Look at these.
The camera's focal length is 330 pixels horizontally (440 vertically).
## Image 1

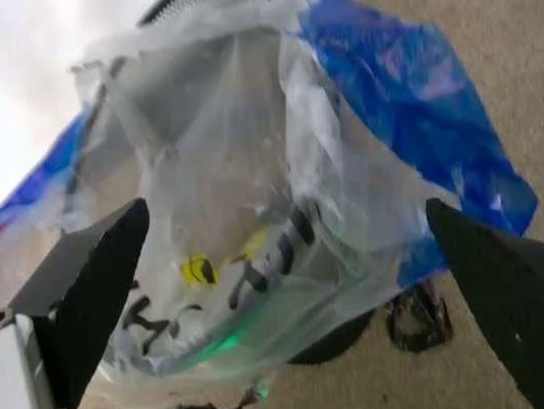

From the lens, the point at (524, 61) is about 39.5 centimetres away.
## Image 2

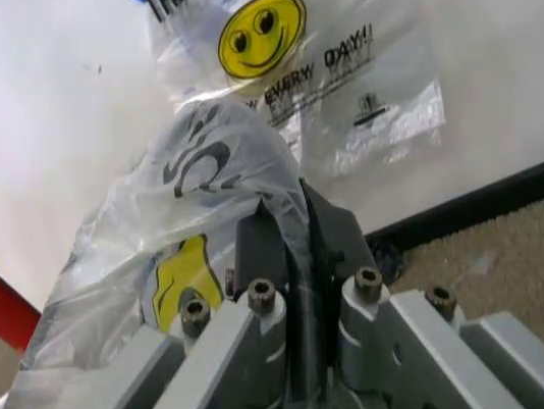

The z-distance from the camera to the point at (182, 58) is 42.1 centimetres.
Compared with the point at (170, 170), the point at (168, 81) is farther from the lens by 29.6 centimetres.
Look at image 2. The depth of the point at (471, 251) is 52.6 centimetres.
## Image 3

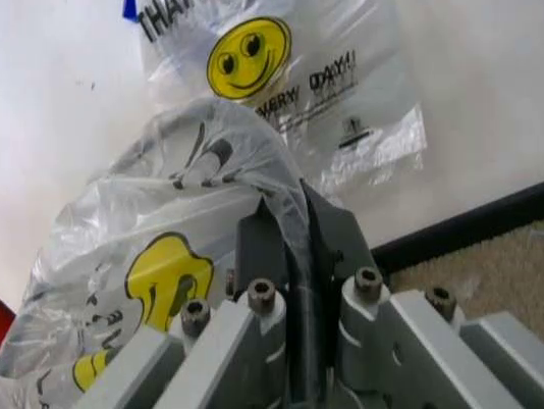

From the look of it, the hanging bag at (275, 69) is 38.4 centimetres from the camera.
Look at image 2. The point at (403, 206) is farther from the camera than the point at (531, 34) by 13.8 centimetres.
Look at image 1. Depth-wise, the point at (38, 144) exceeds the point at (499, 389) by 36.6 centimetres.
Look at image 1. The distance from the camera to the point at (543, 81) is 38.0 centimetres.
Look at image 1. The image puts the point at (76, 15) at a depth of 52.2 centimetres.
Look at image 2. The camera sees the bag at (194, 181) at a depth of 14.5 centimetres.
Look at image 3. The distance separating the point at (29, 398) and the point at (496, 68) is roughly 52.1 centimetres.
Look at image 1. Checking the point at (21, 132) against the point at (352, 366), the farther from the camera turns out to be the point at (21, 132).
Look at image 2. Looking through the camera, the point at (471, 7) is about 39.6 centimetres away.
